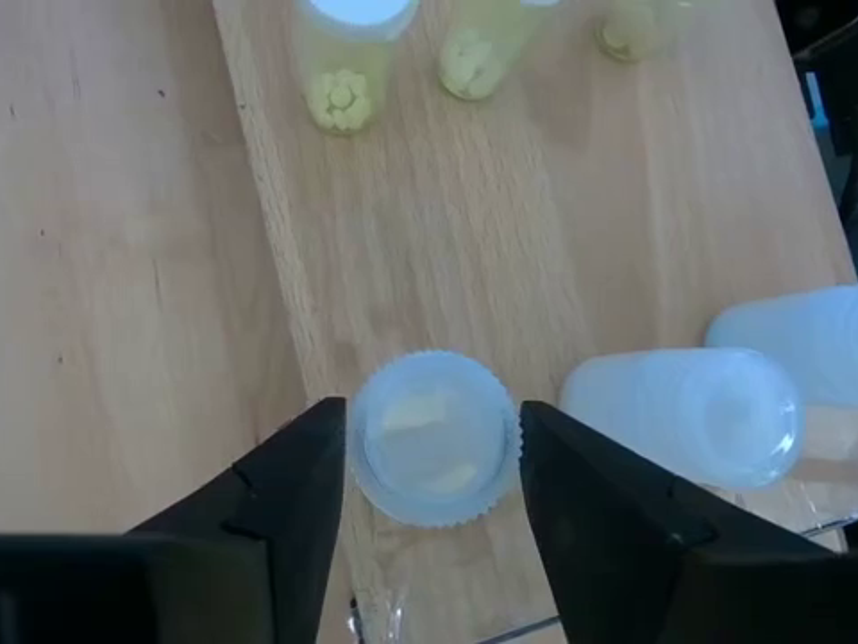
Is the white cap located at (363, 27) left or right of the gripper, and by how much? 1.4 centimeters left, approximately.
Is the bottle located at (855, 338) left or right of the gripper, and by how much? 10.7 centimeters right, approximately.
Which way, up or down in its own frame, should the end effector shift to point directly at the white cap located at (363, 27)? Shift up.
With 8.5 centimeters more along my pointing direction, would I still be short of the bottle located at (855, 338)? no
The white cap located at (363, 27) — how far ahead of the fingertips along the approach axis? Roughly 4.2 centimeters ahead of the tips.
